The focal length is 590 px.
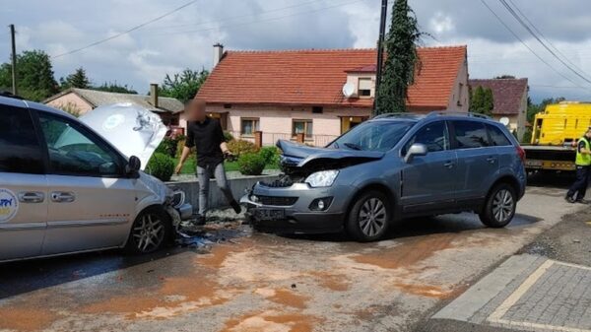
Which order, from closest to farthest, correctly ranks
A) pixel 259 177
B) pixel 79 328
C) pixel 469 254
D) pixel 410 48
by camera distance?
pixel 79 328 → pixel 469 254 → pixel 259 177 → pixel 410 48

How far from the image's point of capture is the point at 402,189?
26.7 ft

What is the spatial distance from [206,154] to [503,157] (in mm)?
4725

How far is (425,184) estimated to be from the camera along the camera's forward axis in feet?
27.5

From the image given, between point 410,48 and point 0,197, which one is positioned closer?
point 0,197

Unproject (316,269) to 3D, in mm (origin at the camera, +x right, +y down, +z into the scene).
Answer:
(231, 1131, 6465)

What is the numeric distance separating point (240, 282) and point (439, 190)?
12.6ft

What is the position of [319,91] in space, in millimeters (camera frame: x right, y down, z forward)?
(1452, -4505, 35594)

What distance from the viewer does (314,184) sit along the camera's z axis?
25.2 feet

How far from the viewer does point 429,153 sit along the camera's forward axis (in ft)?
28.0

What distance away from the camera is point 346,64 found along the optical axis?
36.5 m

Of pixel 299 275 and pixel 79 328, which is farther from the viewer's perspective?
pixel 299 275

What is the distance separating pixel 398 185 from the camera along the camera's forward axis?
8.07 m

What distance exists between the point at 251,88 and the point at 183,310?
33.0m

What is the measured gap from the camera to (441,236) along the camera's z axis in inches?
342

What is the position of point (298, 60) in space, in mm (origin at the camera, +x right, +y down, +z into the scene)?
(224, -6833, 38344)

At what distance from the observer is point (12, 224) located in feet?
17.5

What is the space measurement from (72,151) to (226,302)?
2286mm

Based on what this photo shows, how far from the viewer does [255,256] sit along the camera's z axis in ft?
23.1

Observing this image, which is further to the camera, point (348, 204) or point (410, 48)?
point (410, 48)

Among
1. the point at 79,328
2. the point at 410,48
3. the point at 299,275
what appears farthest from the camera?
the point at 410,48

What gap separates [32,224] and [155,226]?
5.49ft

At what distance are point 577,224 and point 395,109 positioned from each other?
790 centimetres
